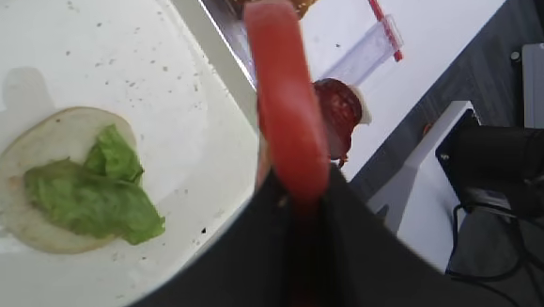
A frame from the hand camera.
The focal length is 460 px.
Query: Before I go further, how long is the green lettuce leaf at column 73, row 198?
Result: 8.7 cm
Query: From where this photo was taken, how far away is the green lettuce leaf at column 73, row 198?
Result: 27.8 cm
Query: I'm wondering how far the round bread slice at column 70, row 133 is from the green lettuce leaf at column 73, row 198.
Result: 3.9 cm
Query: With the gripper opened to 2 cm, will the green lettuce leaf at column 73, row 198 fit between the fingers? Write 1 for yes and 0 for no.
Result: 0
